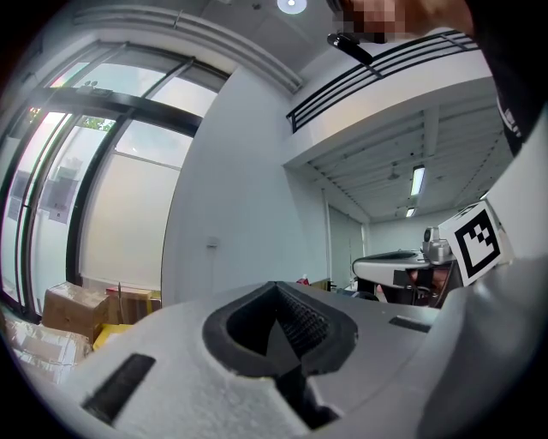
Operator: depth of the spot at pixel 328,198
A rough figure will do.
Robot: 272 centimeters
Operator: I'm wondering how far the spot at pixel 369,187 is from the spot at pixel 307,238. A rough figure will do.
Robot: 214 centimeters
Operator: When you look at this picture and think about how far things are from the camera, which would you say is nearer, the spot at pixel 307,238 or the spot at pixel 369,187?
Robot: the spot at pixel 307,238
Operator: Am I right that the spot at pixel 382,245 is closer to the camera than the spot at pixel 310,243, or not?
Robot: no
Operator: How far away from the viewer does the spot at pixel 174,161 sit? A rough figure will do.
Robot: 114 centimeters
